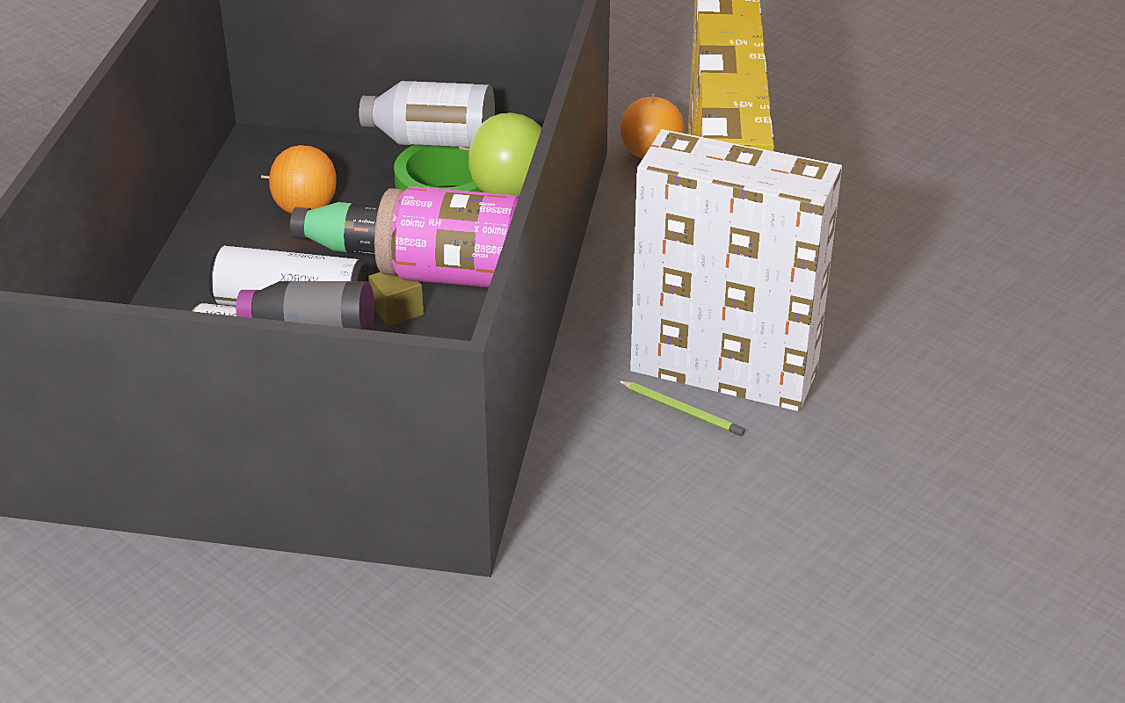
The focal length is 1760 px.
- the depth at the box at (731, 267)?
- ~1.42 m
- the camera and the surface at (800, 433) less than 3 m apart? Return a boolean.
- True
- In this picture, how far from the camera is the surface at (397, 509)?
- ~1.31 m
- Range to the pencil at (685, 408)?
- ~1.48 m
- From the camera, how far is the bottle at (311, 303)?
- ~1.41 m
- The surface at (96, 358) or the surface at (152, 298): which one is farther away from the camera?
- The surface at (152, 298)
